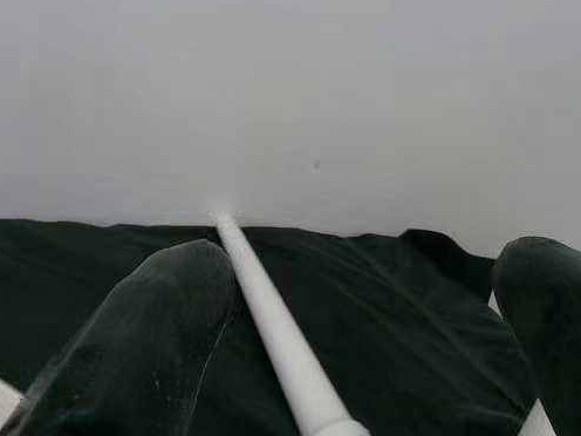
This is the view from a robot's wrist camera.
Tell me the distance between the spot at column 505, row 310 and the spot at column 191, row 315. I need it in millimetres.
62 millimetres

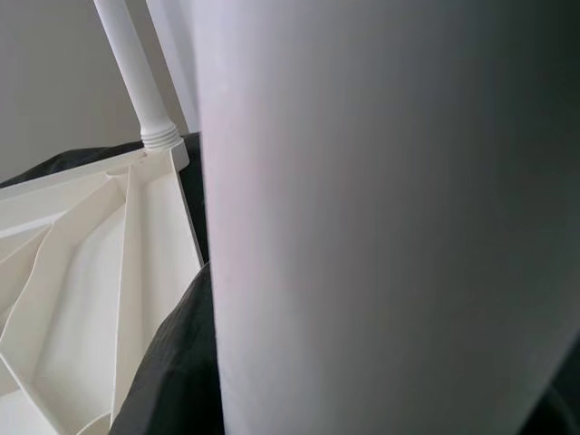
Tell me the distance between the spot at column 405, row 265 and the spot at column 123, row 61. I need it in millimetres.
539 millimetres

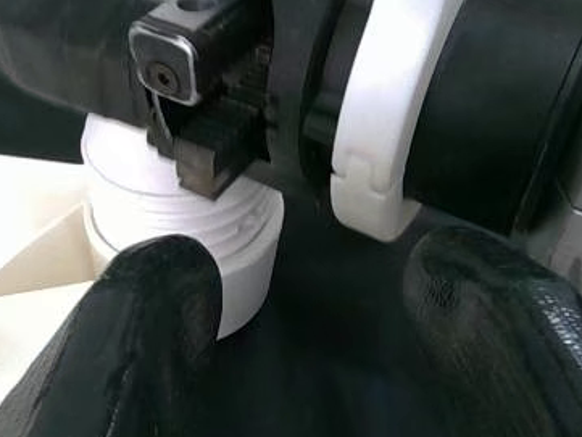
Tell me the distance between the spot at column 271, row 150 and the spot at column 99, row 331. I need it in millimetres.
51 millimetres

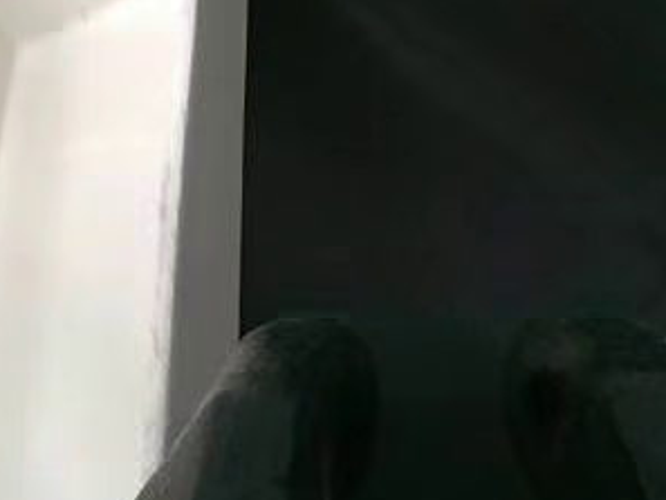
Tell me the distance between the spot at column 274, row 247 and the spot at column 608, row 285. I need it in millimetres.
52 millimetres

